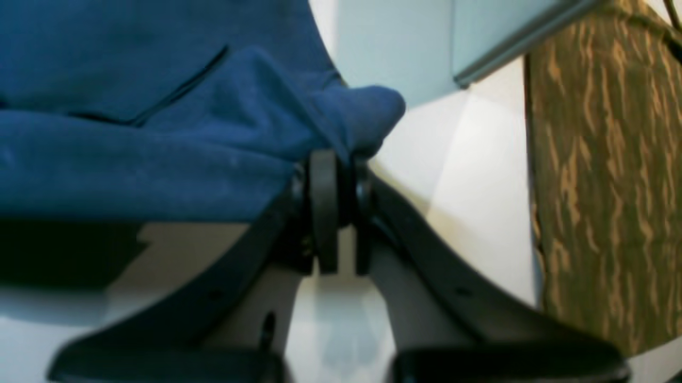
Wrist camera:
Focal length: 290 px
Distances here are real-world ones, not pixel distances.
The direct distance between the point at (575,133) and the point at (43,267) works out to 50.5 cm.
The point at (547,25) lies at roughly 20.1 cm from the camera.
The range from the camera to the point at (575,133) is 34.7 cm.
